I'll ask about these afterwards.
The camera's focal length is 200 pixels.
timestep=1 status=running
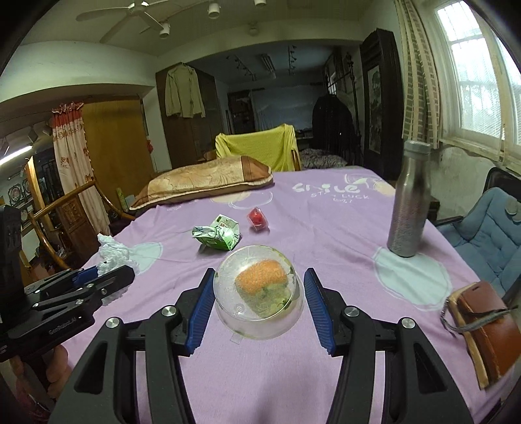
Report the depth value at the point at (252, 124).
14.9 feet from the camera.
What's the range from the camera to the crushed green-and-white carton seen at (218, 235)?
Around 1.3 feet.
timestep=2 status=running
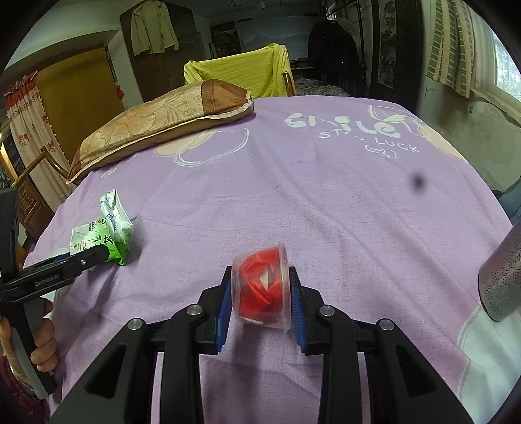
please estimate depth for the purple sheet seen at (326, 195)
I'd estimate 0.7 feet.
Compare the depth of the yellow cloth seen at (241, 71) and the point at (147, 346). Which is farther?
The yellow cloth seen at (241, 71) is further away.
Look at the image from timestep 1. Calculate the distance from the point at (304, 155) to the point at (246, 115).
I'd say 7.6 feet.
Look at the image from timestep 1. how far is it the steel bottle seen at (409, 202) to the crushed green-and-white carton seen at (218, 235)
It comes to 1.2 feet.
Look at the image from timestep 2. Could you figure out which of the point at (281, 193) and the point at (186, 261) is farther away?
The point at (281, 193).
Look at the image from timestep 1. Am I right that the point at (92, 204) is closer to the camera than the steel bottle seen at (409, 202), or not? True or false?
false
